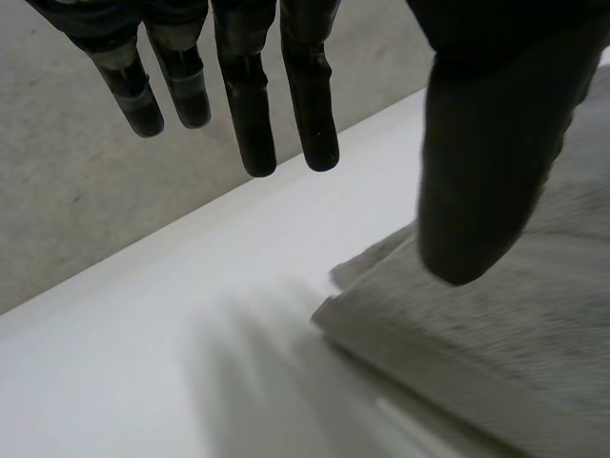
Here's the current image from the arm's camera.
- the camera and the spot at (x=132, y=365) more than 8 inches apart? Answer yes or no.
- yes
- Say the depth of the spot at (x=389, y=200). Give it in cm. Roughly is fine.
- roughly 36 centimetres
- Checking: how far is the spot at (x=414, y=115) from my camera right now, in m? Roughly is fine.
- roughly 0.63 metres
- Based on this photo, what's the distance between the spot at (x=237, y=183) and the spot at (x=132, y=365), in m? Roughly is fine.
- roughly 0.44 metres
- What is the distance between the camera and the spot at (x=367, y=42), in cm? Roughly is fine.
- roughly 74 centimetres
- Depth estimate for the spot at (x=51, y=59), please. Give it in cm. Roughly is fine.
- roughly 51 centimetres
